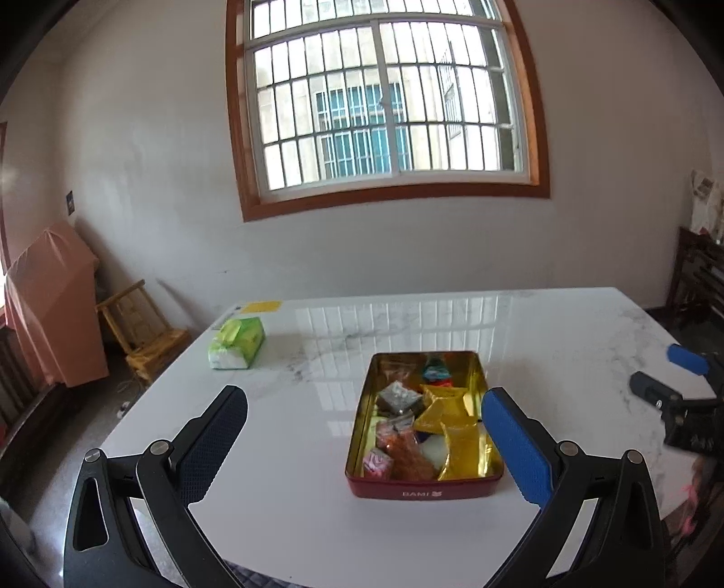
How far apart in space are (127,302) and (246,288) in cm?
82.9

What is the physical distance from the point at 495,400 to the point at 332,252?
1.27 meters

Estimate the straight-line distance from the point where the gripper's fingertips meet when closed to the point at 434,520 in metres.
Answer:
0.24

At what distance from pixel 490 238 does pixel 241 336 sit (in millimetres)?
1171

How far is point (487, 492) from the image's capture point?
0.24 metres

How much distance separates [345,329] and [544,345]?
17.56 inches

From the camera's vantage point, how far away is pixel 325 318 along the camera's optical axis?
70.1 cm

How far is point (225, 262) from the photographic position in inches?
53.90

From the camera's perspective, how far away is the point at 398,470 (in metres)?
0.28

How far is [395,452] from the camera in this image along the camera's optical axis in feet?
0.95

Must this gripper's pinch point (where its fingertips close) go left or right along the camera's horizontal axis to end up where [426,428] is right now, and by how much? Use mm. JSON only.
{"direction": "right", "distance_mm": 80}

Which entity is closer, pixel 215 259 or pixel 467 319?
pixel 467 319

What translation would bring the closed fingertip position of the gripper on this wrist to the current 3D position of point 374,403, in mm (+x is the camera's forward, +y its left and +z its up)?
(288, -19, -119)

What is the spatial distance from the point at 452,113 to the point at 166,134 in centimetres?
159.0

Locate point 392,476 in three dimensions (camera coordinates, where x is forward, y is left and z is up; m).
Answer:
(0.267, -0.032, -0.189)

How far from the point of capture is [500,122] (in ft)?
3.72

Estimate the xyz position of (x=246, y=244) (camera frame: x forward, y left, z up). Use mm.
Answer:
(1324, 601, 315)

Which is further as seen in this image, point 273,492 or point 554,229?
point 554,229

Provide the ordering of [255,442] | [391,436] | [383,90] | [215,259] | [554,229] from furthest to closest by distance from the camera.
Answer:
[215,259], [554,229], [383,90], [255,442], [391,436]

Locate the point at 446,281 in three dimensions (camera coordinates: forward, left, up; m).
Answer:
(1.332, -0.413, 0.121)

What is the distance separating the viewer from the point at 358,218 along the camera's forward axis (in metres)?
1.24

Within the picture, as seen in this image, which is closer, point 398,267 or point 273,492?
point 273,492

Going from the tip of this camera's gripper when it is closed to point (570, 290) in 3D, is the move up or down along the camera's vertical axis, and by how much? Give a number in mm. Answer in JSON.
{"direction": "up", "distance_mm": 81}

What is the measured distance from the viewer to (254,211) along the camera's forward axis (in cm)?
123.9

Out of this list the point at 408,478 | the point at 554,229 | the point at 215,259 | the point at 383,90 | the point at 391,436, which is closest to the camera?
the point at 408,478

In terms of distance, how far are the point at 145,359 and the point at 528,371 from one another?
1665 millimetres

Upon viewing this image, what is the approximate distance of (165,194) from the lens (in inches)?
47.69
